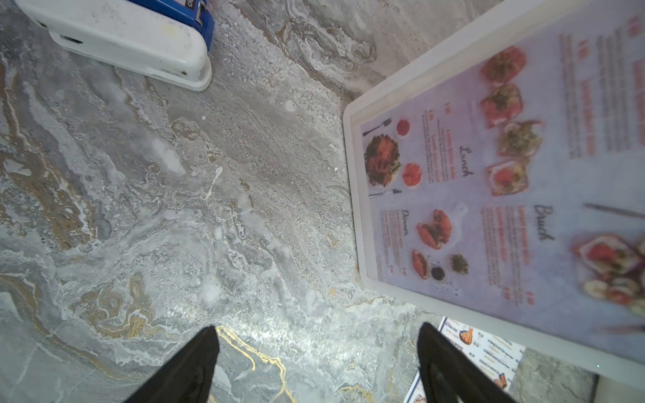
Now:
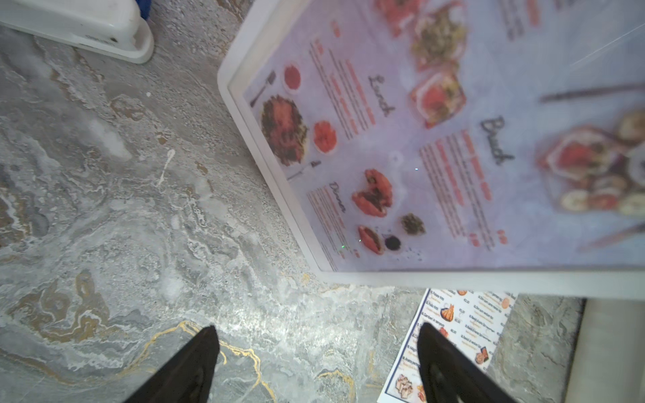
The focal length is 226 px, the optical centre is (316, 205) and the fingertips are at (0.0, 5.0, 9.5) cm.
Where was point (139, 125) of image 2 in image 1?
[194, 144]
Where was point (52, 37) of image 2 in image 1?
[129, 68]
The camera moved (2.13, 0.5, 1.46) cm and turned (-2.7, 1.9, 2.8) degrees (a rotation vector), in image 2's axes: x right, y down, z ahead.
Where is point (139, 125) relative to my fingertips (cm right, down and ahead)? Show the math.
Match in image 1: (194, 144)
Lens distortion: small
With the camera's turn undone = (194, 144) rotated by (2.7, -1.9, -2.8) degrees = (179, 138)
Shift in x = 179 − 139 = 40 px
Pixels from centre = 179 − 316 = -137 px
Depth = (focal length × move right − pixels from centre × move ahead) ÷ shift = (226 × 2.13 − (-137) × 1.46) ÷ 40 = (481.38 − (-200.02)) ÷ 40 = 681.4 ÷ 40 = 17.0 cm
Right of the camera ≈ -13.3 cm
Down from the camera ≈ -5.7 cm
Offset = (right, down, depth) − fingertips = (-13.3, -5.7, 17.0) − (0.0, 5.0, 9.5) = (-13.3, -10.7, 7.5) cm
Would closing now pinch that exact spot? no
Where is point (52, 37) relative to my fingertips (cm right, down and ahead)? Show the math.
Match in image 1: (129, 68)
Lens distortion: small
With the camera's turn undone = (129, 68) rotated by (2.7, -1.9, -2.8) degrees = (103, 59)
Shift in x = 103 − 52 = 51 px
Pixels from centre = 103 − 316 = -213 px
Depth = (focal length × move right − pixels from centre × move ahead) ÷ shift = (226 × 2.13 − (-213) × 1.46) ÷ 51 = (481.38 − (-310.98)) ÷ 51 = 792.36 ÷ 51 = 15.5 cm
Right of the camera ≈ -18.2 cm
Down from the camera ≈ -10.9 cm
Offset = (right, down, depth) − fingertips = (-18.2, -10.9, 15.5) − (0.0, 5.0, 9.5) = (-18.2, -15.9, 6.0) cm
Would closing now pinch that exact spot? no
